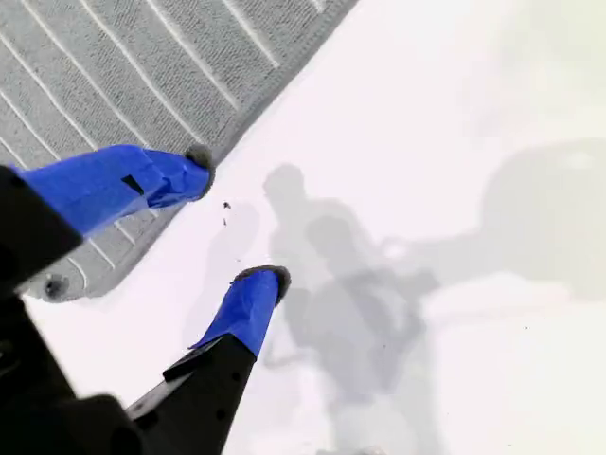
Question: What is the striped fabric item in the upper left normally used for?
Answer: It looks like a towel, which is normally used for drying or wiping things.

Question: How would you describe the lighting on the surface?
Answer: Very bright, with soft grey shadows

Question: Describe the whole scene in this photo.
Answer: A dark gripper with blue-wrapped fingers reaches in from the lower left over a white surface. A grey towel with pale stripes lies in the upper left corner. Soft grey shadows fall across the middle and right of the surface.

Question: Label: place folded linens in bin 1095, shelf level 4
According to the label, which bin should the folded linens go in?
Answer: The folded linens should go in bin 1095.

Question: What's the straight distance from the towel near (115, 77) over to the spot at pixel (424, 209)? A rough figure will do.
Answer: ~0.14m.

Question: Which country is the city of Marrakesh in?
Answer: Marrakesh is in Morocco.

